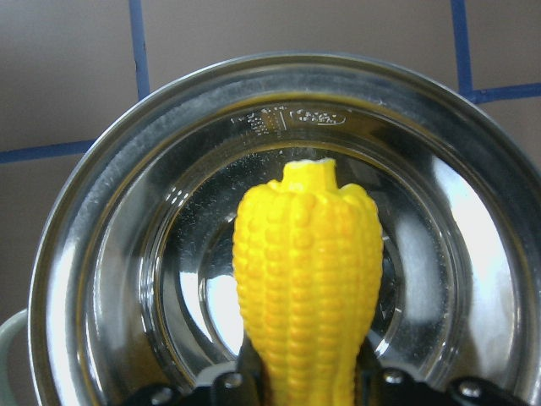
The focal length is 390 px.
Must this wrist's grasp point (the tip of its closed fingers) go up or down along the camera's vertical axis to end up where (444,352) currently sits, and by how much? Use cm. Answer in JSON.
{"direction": "down", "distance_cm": 2.3}

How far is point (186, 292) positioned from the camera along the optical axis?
0.256m

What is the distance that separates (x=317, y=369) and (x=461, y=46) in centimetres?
26.3

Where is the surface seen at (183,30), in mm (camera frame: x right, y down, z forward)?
(-69, -136, 305)

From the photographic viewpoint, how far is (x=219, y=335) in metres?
0.264

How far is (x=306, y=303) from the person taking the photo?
0.132 meters

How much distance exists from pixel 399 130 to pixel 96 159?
13.8cm

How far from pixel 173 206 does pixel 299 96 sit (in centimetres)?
10.3

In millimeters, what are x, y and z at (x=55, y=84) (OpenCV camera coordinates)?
(-173, -97, 313)

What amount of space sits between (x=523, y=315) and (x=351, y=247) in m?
0.101

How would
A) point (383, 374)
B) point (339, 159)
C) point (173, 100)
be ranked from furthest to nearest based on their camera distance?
point (339, 159) > point (173, 100) > point (383, 374)

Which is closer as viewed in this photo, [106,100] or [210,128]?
[210,128]

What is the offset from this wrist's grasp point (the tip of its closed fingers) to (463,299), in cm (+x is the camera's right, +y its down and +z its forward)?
(9.0, -0.8, 4.7)

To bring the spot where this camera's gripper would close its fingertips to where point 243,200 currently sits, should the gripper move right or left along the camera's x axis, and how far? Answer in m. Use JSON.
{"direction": "left", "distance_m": 0.022}

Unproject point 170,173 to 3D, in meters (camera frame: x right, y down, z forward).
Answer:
(-0.054, -0.016, 0.208)

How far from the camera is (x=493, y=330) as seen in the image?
0.618ft

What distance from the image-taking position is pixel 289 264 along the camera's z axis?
0.427 feet

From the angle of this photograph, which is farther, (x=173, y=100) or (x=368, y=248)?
(x=173, y=100)

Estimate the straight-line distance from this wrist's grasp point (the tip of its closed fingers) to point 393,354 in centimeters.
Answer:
11.0

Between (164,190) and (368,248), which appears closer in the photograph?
(368,248)

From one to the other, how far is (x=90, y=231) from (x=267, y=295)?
9.7 centimetres

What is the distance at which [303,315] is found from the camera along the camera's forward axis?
133 mm

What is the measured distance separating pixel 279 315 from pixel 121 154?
10.5 cm

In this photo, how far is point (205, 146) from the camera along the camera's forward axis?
0.204 meters

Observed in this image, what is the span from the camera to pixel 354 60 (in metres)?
0.163

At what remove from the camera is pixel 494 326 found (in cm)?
18.8

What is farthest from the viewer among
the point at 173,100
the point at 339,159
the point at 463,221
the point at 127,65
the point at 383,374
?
the point at 127,65
